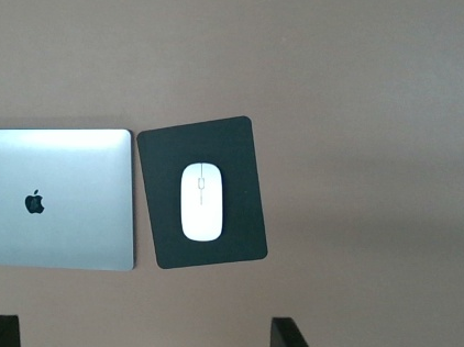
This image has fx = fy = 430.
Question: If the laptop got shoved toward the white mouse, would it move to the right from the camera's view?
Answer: Yes.

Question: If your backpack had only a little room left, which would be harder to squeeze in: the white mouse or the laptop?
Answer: The laptop.

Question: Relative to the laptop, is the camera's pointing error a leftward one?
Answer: No.

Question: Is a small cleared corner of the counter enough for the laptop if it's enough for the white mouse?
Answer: No.

